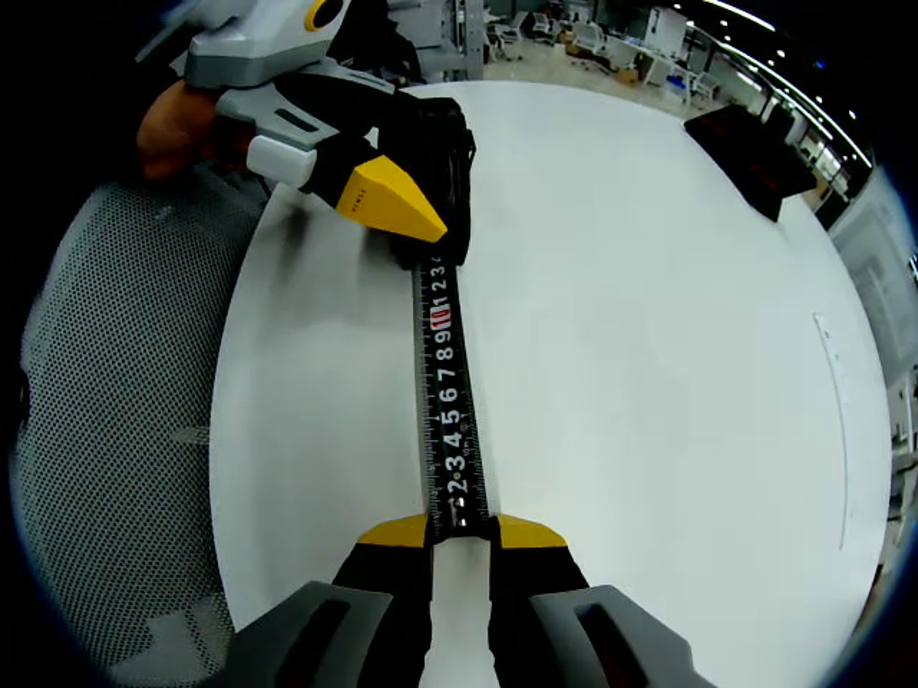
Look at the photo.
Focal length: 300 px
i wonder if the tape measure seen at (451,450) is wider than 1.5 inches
no

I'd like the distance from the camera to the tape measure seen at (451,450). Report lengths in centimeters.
11.7 centimeters

